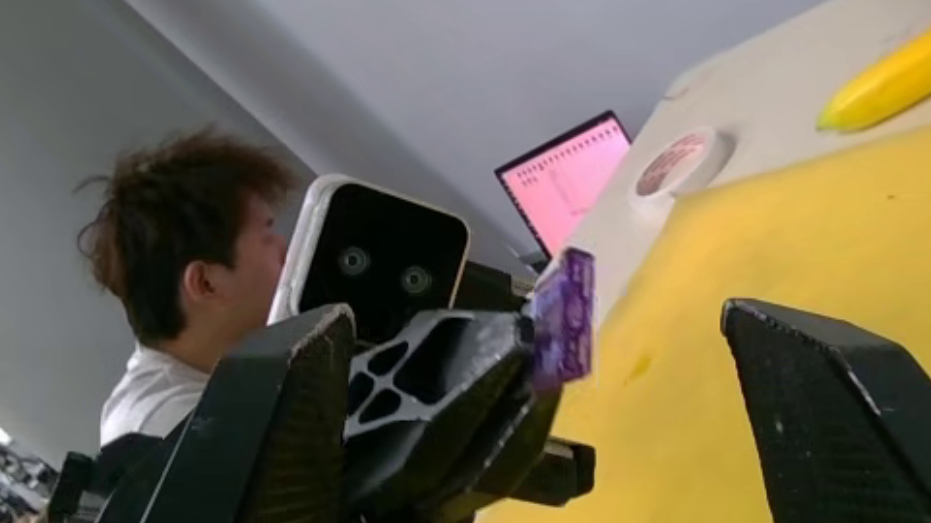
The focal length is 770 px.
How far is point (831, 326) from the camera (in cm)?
8.7
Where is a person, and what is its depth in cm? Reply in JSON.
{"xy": [192, 285], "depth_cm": 90.1}
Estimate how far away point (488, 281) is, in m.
0.225
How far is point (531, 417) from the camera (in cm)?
11.0
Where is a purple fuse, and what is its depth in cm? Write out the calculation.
Position in the image: (562, 318)
Edges: (561, 250), (561, 384)
Apparent span = 384 - 250 = 134 px
Actual span ~ 1.8 cm
Distance from the camera = focal length * actual span / apparent span = 770 * 1.8 / 134 = 10.3 cm
